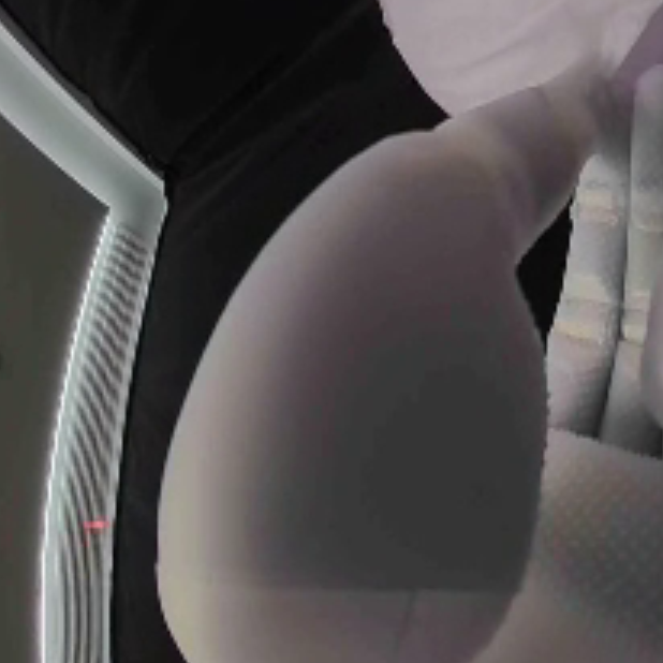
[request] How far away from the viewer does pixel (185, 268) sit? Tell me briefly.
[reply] Maybe 1.32 m.
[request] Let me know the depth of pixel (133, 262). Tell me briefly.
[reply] That's 1.44 m.
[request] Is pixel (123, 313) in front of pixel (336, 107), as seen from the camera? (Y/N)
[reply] N
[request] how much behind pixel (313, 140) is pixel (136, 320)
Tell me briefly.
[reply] Roughly 0.30 m.
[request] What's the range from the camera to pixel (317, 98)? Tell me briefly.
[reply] Somewhere near 1.15 m.
